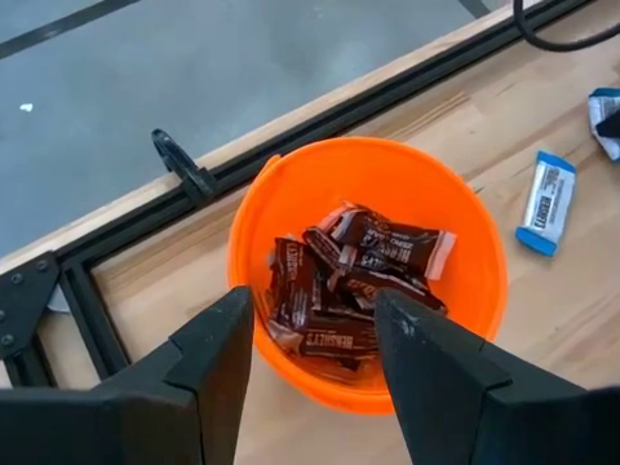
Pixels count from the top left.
Query: Determine whether the orange cup at (472, 260) is positioned farther from the camera than pixel (323, 49). Answer yes or no.
Result: No
Query: Tell me whether the dark brown candies at (349, 284) is closer to the camera than pixel (393, 116). Answer yes or no.
Result: Yes
Query: How far away from the viewer does pixel (25, 326) sit? Answer in a sentence.
Result: The camera sees pixel (25, 326) at a depth of 28.5 centimeters.
